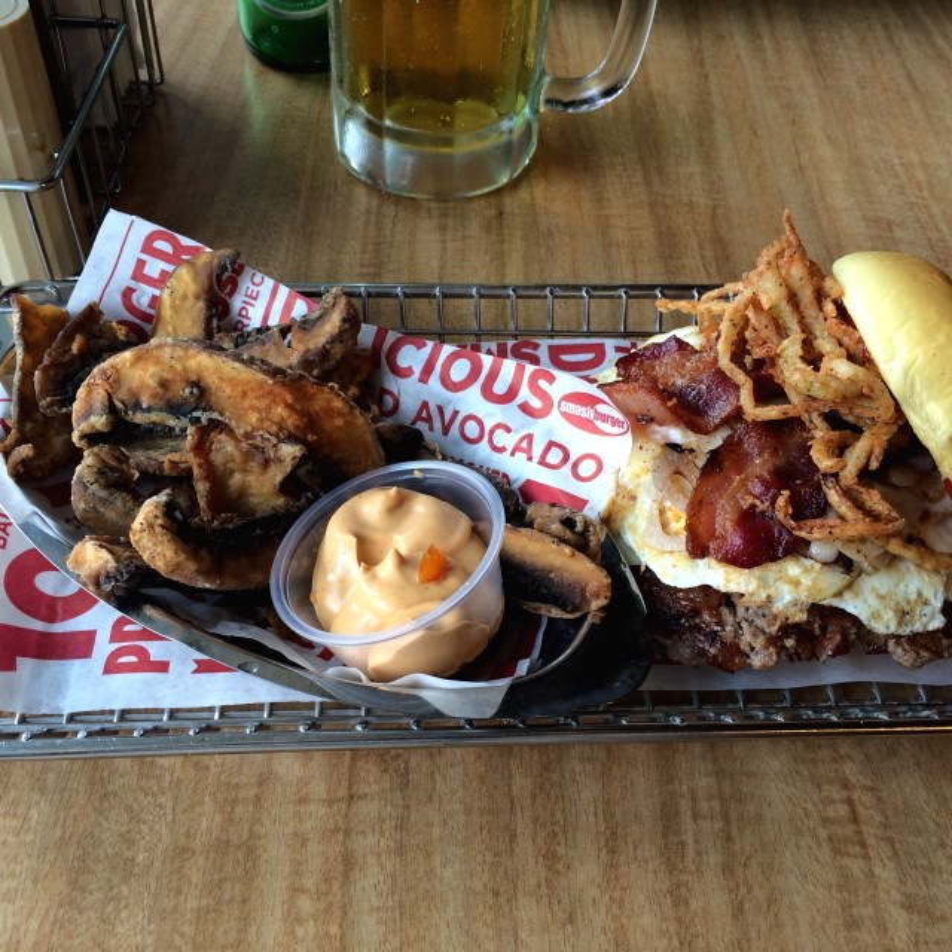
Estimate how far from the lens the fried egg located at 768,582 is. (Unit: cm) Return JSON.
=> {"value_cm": 45.0}
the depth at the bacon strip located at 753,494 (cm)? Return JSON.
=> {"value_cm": 45.0}
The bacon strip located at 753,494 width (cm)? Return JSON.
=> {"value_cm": 3.5}
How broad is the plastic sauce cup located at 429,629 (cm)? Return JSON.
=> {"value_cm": 6.3}
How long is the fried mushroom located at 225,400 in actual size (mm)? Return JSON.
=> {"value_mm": 83}
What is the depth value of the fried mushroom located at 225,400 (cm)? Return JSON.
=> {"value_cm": 45.5}
